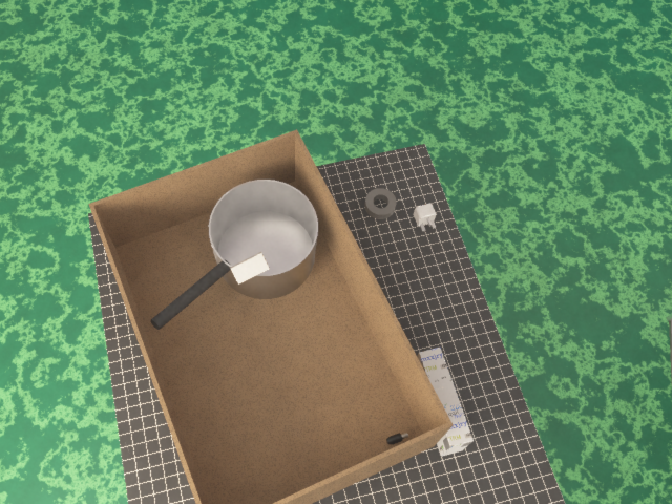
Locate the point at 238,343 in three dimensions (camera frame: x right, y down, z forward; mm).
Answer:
(-180, 170, 1317)

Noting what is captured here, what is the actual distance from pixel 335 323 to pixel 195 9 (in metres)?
1.570

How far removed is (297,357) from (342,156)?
3.441 feet

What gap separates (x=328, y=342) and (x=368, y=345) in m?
0.074

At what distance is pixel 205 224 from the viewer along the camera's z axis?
4.668 ft

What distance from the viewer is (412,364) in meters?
1.169

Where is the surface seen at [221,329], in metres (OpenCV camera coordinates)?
(-0.215, 0.144, 1.328)

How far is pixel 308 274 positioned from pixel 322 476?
37.2 centimetres

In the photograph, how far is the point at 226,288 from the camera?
1.365m

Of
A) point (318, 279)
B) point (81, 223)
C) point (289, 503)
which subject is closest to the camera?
point (289, 503)

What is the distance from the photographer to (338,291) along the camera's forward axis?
1374mm

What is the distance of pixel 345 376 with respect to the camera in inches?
51.24

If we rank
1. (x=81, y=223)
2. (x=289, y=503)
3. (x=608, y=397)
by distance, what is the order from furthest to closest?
(x=81, y=223), (x=608, y=397), (x=289, y=503)

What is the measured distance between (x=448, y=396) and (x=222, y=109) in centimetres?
140.6

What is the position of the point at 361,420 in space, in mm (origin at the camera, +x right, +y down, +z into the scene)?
(45, 299, 1268)

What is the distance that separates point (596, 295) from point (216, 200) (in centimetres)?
120.6

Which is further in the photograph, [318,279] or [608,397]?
[608,397]

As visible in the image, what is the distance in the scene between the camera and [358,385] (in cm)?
129.5

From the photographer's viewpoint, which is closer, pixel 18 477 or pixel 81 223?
pixel 18 477

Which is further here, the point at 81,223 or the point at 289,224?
the point at 81,223

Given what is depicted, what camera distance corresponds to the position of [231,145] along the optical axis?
2.233m

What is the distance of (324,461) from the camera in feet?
4.047

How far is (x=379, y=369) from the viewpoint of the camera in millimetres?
1311
